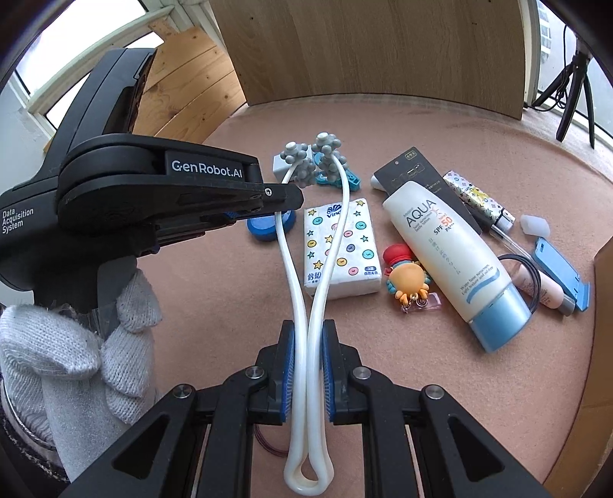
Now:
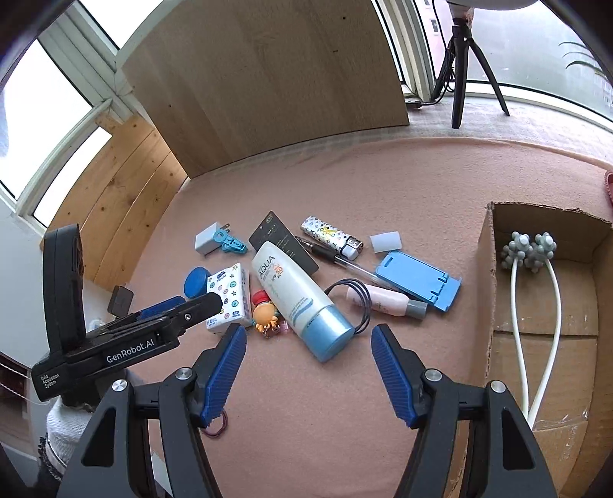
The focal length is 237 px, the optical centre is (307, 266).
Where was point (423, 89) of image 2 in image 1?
[529, 93]
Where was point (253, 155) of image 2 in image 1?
[342, 93]
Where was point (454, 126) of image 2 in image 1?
[558, 139]
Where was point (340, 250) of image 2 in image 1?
[495, 220]
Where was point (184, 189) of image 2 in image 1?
[239, 115]
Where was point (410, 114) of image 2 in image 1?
[522, 111]
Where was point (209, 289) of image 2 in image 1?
[311, 225]
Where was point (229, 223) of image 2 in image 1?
hidden
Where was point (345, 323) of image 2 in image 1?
[525, 307]
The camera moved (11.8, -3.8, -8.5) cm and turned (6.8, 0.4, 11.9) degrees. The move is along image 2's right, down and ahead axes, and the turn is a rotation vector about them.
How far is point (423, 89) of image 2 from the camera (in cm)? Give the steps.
Same point in image 1: (529, 93)
Lens distortion: too large to triangulate
Estimated depth ≈ 31.7 cm
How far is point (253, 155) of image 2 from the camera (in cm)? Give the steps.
Same point in image 1: (342, 93)
Lens distortion: too large to triangulate
Estimated depth ≈ 46.2 cm
